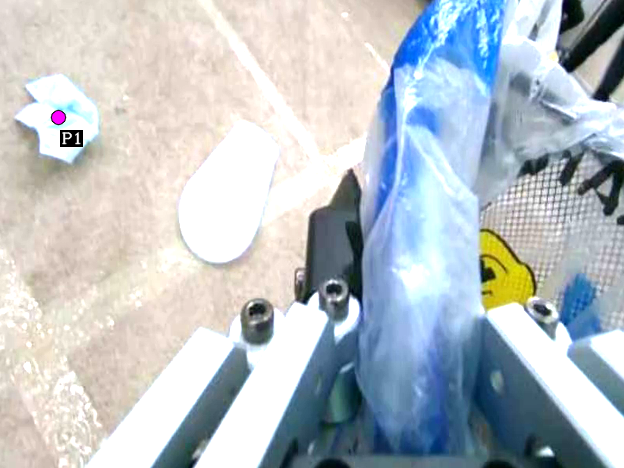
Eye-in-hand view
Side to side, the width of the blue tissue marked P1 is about 4.3 in.
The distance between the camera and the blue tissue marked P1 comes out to 19.0 in.
